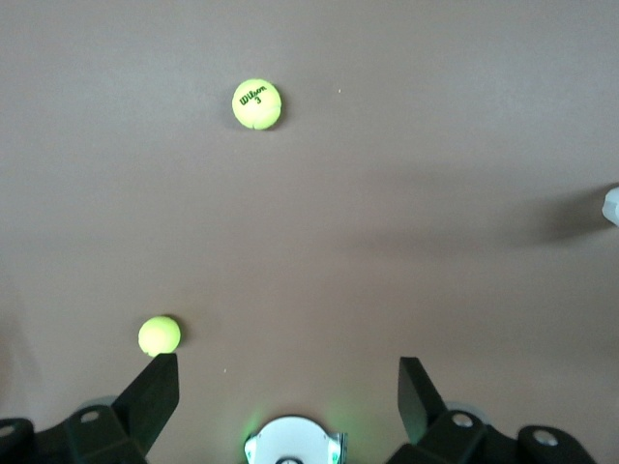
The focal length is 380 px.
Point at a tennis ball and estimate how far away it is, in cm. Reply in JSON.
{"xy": [256, 101], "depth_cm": 50.8}
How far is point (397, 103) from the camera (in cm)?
56.8
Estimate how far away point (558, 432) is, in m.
0.098
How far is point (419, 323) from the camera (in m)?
0.670
